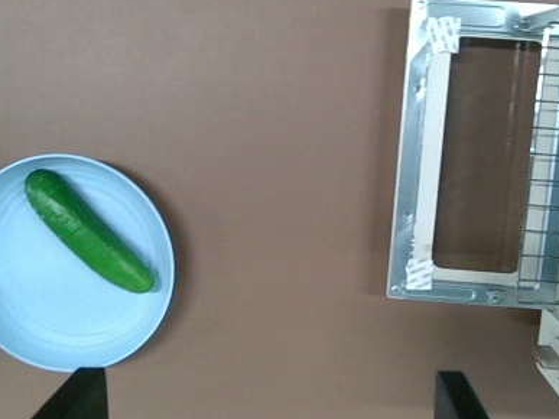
Operator: depth from camera for the spot at (422, 377)
Robot: approx. 59.5 cm
Operator: Straight-line distance, the spot at (239, 185) to the spot at (145, 85)?
Robot: approx. 13.8 cm
Operator: the depth at the spot at (171, 80)?
Robot: approx. 56.4 cm
Operator: How far away from the viewer does the spot at (239, 185) sit?
Robot: approx. 57.7 cm
Operator: At what distance from the camera does the spot at (215, 311) appear?
Robot: approx. 60.2 cm
